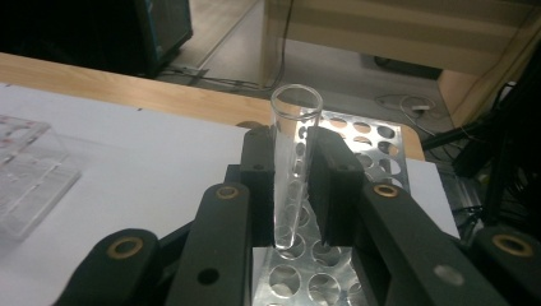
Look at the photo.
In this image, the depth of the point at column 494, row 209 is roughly 1.100 m.
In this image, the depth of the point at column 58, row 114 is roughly 0.362 m.
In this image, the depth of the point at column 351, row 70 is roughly 1.975 m.
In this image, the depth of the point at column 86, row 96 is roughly 0.427 m.
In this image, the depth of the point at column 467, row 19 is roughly 1.191 m.
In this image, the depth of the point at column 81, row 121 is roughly 0.356 m.
